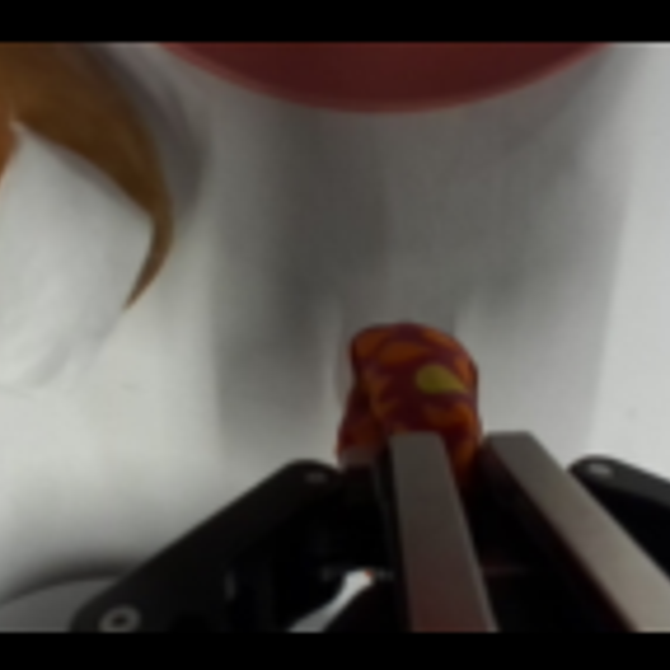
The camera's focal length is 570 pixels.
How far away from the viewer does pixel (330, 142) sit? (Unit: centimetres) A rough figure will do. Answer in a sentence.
In this image, the depth of pixel (330, 142) is roughly 17 cm.

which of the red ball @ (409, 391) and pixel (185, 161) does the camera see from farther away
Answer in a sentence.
Out of the red ball @ (409, 391) and pixel (185, 161), the one further from the camera is pixel (185, 161).

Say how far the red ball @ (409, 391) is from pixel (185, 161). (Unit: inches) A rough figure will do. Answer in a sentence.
A straight line from the red ball @ (409, 391) to pixel (185, 161) would be 4 in long.

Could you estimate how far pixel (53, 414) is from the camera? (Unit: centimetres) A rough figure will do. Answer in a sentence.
The depth of pixel (53, 414) is 19 cm.

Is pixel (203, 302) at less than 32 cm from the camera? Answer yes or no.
Yes.

